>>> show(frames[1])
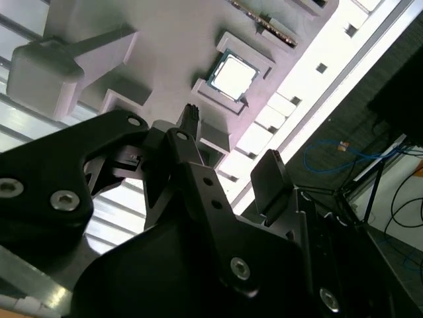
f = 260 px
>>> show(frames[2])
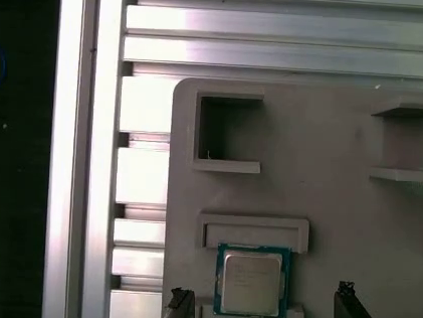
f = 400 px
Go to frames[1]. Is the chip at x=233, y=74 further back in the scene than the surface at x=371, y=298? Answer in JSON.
{"estimate": true}

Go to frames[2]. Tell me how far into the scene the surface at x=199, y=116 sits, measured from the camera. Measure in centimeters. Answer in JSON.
{"estimate_cm": 17.8}

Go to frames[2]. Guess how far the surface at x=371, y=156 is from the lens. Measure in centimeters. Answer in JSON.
{"estimate_cm": 21.0}

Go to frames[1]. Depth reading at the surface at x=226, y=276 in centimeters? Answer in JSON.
{"estimate_cm": 6.1}

